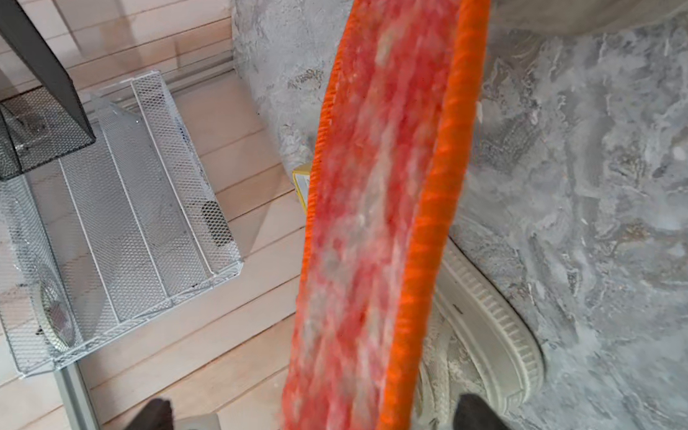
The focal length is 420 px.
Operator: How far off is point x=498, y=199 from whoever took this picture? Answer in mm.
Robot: 272 mm
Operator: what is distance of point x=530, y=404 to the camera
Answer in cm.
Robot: 34.6 cm
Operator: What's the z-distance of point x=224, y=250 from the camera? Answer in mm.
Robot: 626 mm
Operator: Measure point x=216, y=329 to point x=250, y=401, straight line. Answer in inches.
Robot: 4.7 in
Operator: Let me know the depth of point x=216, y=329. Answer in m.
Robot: 0.684 m
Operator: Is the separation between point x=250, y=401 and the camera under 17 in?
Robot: no
